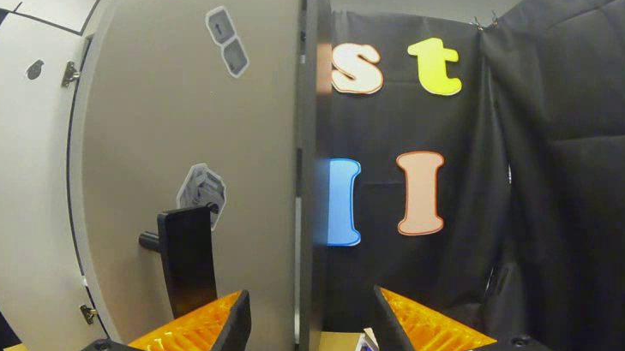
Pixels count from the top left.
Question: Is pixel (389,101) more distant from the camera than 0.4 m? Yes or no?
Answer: Yes.

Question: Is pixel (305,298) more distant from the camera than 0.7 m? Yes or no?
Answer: No.

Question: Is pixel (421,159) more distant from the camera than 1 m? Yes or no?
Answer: No.

